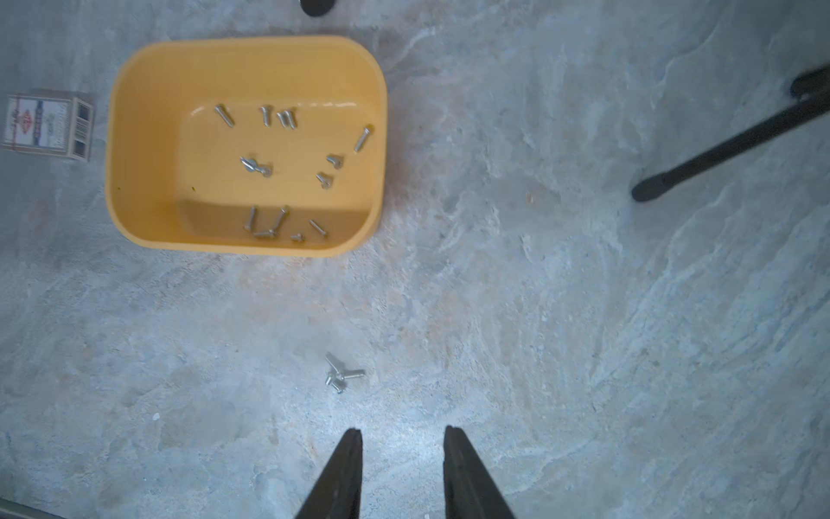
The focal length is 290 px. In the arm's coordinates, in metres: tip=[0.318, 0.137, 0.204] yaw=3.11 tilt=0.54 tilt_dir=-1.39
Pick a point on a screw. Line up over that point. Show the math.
Screw: at (220, 109)
Spot straight below the gripper: (428, 342)
Gap right in the picture ≈ -0.221 m
Gap up in the picture ≈ 0.225 m
Picture right, in the arm's axes = (cos(yaw), sin(yaw)) = (cos(3.11), sin(3.11)) = (-1.000, 0.032)
Picture up, in the arm's axes = (-sin(yaw), cos(yaw)) = (-0.032, -1.000)
Move = gap right · picture right + gap up · picture up = -0.221 · (-1.000, 0.032) + 0.225 · (-0.032, -1.000) = (0.214, -0.232) m
New position = tip + move = (0.318, 0.137) + (0.214, -0.232) = (0.532, -0.095) m
Length of the move = √(0.214² + (-0.232)²) = 0.316 m
Lined up before moving (within 0.02 m)? 0.316 ≥ 0.02, so no
